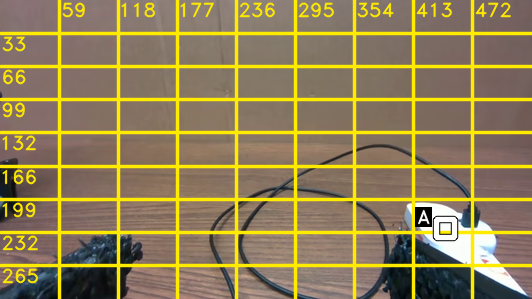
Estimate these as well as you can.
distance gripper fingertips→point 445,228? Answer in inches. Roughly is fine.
Around 11 inches to point 445,228.
